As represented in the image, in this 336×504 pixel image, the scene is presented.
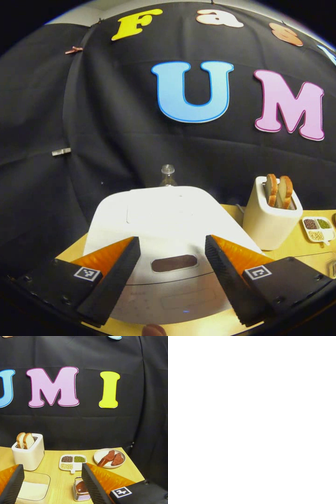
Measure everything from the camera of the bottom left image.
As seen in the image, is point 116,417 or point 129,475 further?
point 116,417

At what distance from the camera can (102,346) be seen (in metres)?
0.72

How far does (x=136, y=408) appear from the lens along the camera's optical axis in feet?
2.95

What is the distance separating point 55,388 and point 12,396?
31.9cm

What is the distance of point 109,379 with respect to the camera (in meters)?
0.79

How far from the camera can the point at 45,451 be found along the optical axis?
731 millimetres

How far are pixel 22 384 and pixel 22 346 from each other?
13.34 inches

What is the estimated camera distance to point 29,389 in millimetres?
705

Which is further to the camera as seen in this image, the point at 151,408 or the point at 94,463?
the point at 151,408

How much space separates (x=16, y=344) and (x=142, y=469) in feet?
4.97

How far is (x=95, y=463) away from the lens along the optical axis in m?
0.62

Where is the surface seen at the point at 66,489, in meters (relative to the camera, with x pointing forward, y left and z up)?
(0.424, 0.048, -0.342)

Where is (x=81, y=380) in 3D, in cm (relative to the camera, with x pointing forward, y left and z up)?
(75.3, 0.3, 29.6)

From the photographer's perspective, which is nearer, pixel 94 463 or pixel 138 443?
pixel 94 463

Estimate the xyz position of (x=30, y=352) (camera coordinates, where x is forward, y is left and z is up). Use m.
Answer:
(0.629, 0.336, 0.533)

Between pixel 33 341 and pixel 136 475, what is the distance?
3.742 ft

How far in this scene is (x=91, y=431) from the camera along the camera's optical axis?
86.5cm

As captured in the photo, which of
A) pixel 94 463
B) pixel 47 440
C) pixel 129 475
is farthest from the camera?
pixel 47 440

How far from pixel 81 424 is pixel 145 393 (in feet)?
2.01

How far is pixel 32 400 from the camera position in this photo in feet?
2.38

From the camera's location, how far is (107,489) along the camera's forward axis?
0.292ft

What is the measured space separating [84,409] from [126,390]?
1.224 ft

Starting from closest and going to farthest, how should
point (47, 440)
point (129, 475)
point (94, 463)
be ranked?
1. point (129, 475)
2. point (94, 463)
3. point (47, 440)
